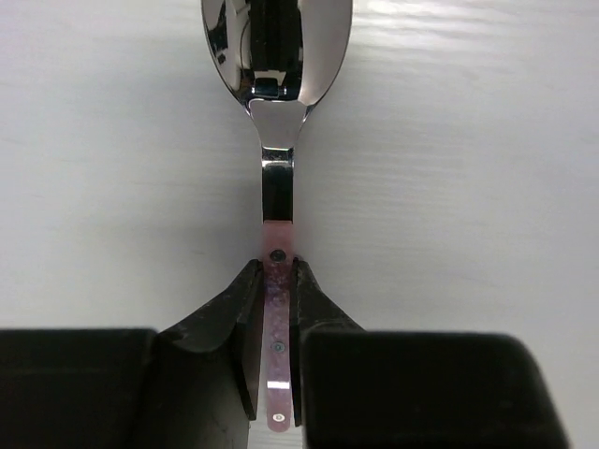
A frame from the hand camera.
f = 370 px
The distance between the lens and the point at (357, 236) is 5.6 inches.
The point at (474, 278) and the point at (72, 108) are 6.4 inches apart.
The image puts the point at (72, 108) at a depth of 4.9 inches.
In camera coordinates, the point at (310, 176) has a depth of 5.2 inches.
The real-world distance between the point at (357, 236) and the point at (533, 74) is approximately 3.1 inches.
